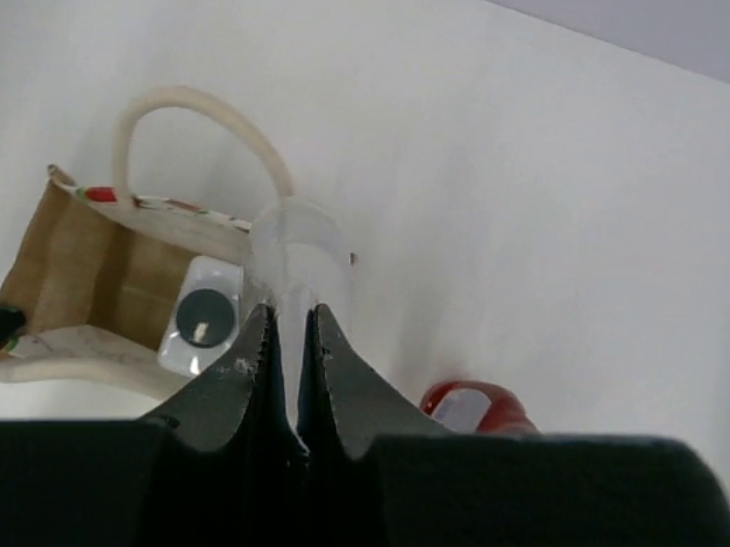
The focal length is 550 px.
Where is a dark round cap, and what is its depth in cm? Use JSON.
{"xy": [206, 319], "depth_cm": 33.3}
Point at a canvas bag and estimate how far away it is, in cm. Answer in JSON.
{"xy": [97, 273], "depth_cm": 44.5}
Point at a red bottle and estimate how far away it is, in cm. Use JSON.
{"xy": [469, 407], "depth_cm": 39.5}
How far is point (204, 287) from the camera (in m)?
0.342
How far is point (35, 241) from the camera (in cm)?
36.6
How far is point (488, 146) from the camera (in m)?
0.541
